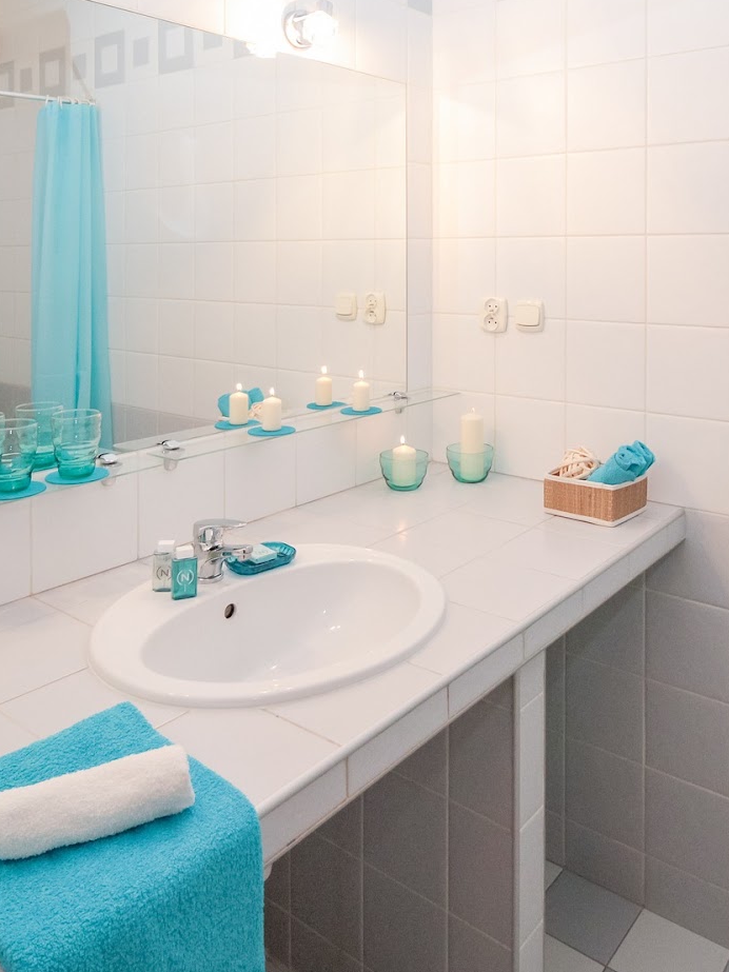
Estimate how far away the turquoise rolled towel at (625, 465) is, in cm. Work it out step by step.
Endpoints: (597, 483), (643, 442)
True size: about 12.3 cm
Size in the image = sqrt((643 - 597)^2 + (483 - 442)^2) = 62 px
Focal length: about 890 px
Distance from the camera = focal length * true size / size in the image = 890 * 12.3 / 62 = 176.6 cm
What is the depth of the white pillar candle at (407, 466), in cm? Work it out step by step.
Endpoints: (406, 436), (405, 490)
True size: about 12.0 cm
Size in the image = sqrt((406 - 405)^2 + (490 - 436)^2) = 54 px
Distance from the camera = focal length * true size / size in the image = 890 * 12.0 / 54 = 197.8 cm
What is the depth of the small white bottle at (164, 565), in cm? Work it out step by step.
Endpoints: (164, 539), (159, 592)
True size: about 8.3 cm
Size in the image = sqrt((164 - 159)^2 + (592 - 539)^2) = 53 px
Distance from the camera = focal length * true size / size in the image = 890 * 8.3 / 53 = 139.4 cm
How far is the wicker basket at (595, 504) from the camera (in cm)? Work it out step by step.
Endpoints: (543, 500), (647, 501)
True size: about 20.6 cm
Size in the image = sqrt((647 - 543)^2 + (501 - 500)^2) = 104 px
Distance from the camera = focal length * true size / size in the image = 890 * 20.6 / 104 = 176.3 cm
